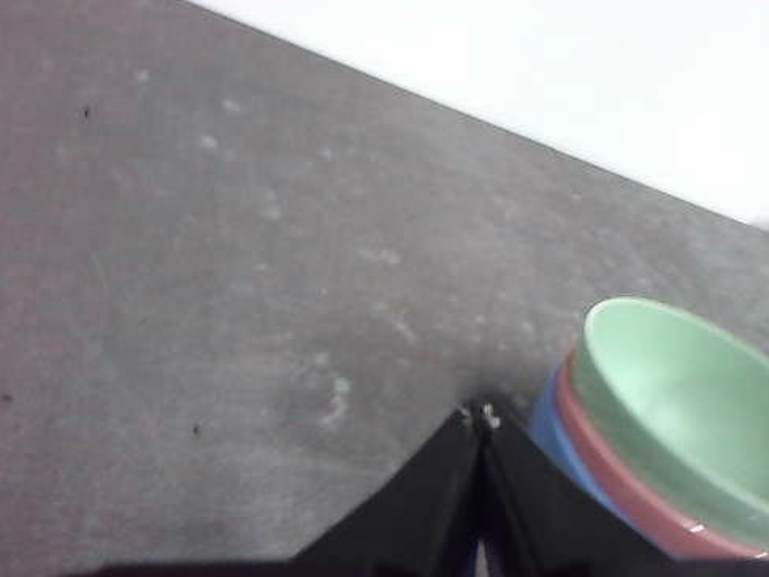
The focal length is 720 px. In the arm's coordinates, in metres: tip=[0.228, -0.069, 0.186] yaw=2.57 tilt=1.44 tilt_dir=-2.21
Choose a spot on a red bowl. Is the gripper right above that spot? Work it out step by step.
Red bowl: at (677, 533)
Going straight down, the gripper lands: below the image
Offset right in the image ≈ 0.127 m
Offset up in the image ≈ 0.090 m
Image right, in the arm's axes = (cos(yaw), sin(yaw)) = (cos(2.57), sin(2.57)) = (-0.841, 0.541)
Image up, in the arm's axes = (-sin(yaw), cos(yaw)) = (-0.541, -0.841)
Move = offset right × image right + offset up × image up = 0.127 × (-0.841, 0.541) + 0.090 × (-0.541, -0.841) = (-0.155, -0.007) m
Target = tip + move = (0.228, -0.069) + (-0.155, -0.007) = (0.073, -0.076) m
Distance to move = √((-0.155)² + (-0.007)²) = 0.155 m
Lined up (within 0.02 m)? 0.155 ≥ 0.02, so no
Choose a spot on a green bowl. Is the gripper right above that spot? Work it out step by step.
Green bowl: at (726, 435)
Going straight down, the gripper lands: below the image
Offset right in the image ≈ 0.209 m
Offset up in the image ≈ 0.208 m
Image right, in the arm's axes = (cos(yaw), sin(yaw)) = (cos(2.57), sin(2.57)) = (-0.841, 0.541)
Image up, in the arm's axes = (-sin(yaw), cos(yaw)) = (-0.541, -0.841)
Move = offset right × image right + offset up × image up = 0.209 × (-0.841, 0.541) + 0.208 × (-0.541, -0.841) = (-0.288, -0.062) m
Target = tip + move = (0.228, -0.069) + (-0.288, -0.062) = (-0.060, -0.131) m
Distance to move = √((-0.288)² + (-0.062)²) = 0.295 m
Lined up (within 0.02 m)? 0.295 ≥ 0.02, so no
